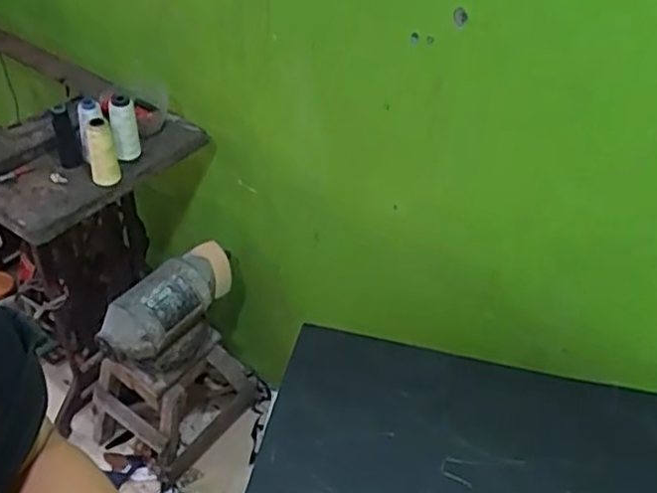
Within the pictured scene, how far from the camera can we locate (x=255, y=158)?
1326 mm

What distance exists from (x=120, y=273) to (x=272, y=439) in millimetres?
890

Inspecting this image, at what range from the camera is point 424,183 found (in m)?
1.118

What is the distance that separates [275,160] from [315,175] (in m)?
0.099

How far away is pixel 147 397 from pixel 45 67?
72.3cm

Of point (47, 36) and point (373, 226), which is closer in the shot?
point (373, 226)

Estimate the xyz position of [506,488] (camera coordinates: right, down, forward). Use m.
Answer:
(0.191, 0.260, 0.733)

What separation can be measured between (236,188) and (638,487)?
2.996ft

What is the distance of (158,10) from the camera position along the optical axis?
1.248 metres

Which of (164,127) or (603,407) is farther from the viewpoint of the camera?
(164,127)

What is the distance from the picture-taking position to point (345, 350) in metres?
0.893

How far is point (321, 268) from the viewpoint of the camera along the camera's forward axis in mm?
1310

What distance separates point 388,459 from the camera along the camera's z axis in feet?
2.494

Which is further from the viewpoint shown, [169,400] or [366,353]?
[169,400]

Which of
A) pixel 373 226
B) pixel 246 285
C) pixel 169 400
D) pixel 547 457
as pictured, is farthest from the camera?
pixel 246 285

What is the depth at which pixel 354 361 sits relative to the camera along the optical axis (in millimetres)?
878

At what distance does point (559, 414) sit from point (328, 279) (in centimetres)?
59.1

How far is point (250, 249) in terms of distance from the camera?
1.424 meters

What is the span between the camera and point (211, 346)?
4.557ft

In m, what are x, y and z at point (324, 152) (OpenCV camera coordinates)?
(-0.007, -0.171, 1.232)

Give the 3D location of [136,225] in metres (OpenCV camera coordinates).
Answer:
(-0.444, -0.049, 1.561)

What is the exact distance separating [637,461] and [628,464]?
13 mm

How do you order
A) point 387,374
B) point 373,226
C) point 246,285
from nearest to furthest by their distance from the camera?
point 387,374 < point 373,226 < point 246,285
